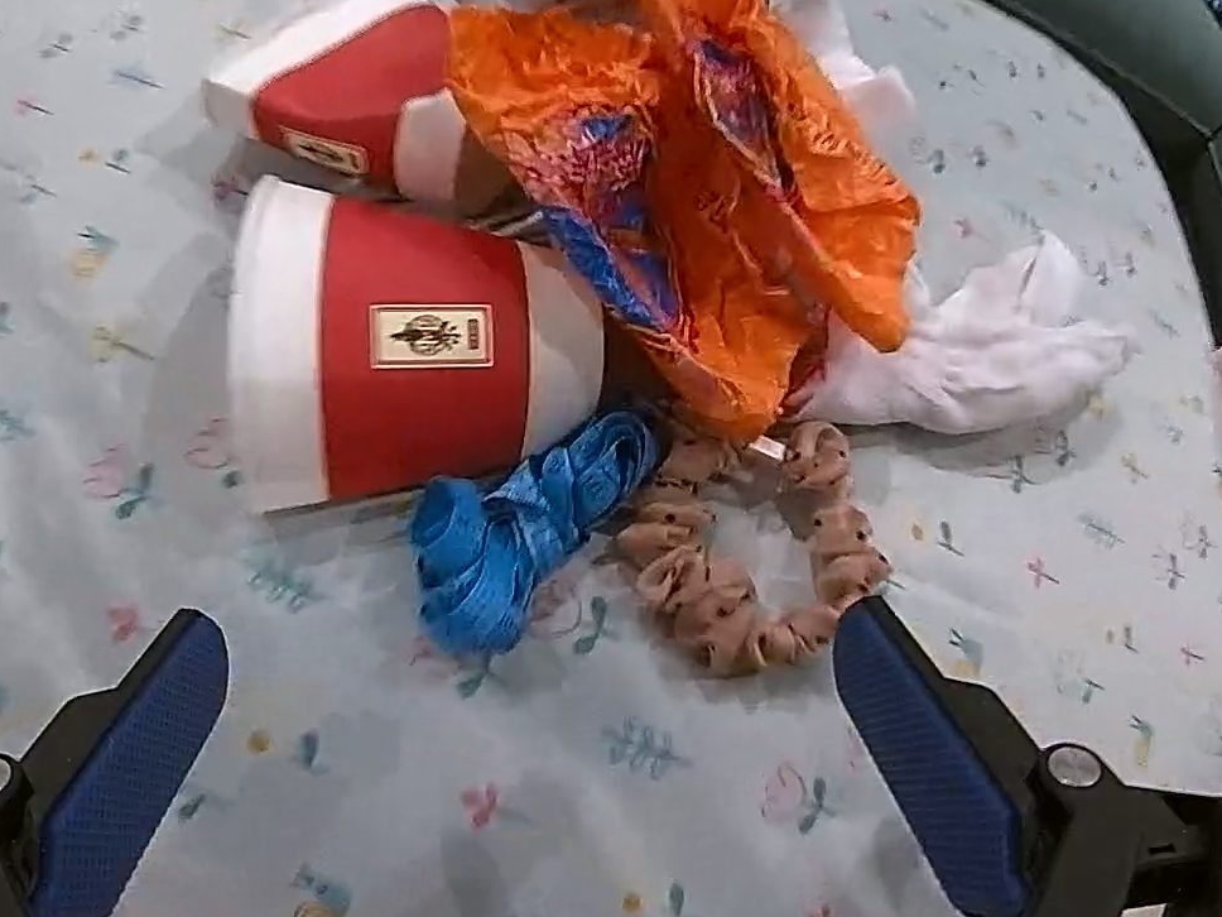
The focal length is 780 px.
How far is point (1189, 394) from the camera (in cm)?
26.0
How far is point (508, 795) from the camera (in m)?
0.166
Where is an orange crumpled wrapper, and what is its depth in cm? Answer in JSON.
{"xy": [712, 197], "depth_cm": 20.2}
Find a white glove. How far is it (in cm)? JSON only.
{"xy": [977, 349], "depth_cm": 22.2}
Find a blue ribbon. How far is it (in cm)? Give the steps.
Location: (510, 538)
Edge pixels: (423, 625), (588, 418)
Span in pixels = √((588 - 423)² + (625 - 418)²) = 265 px
True span ≈ 6.5 cm
Depth = focal length · true span / span in pixels = 780 · 6.5 / 265 = 19.1 cm
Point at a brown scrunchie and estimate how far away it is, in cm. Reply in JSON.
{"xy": [737, 585], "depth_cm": 18.5}
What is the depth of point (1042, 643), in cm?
20.1
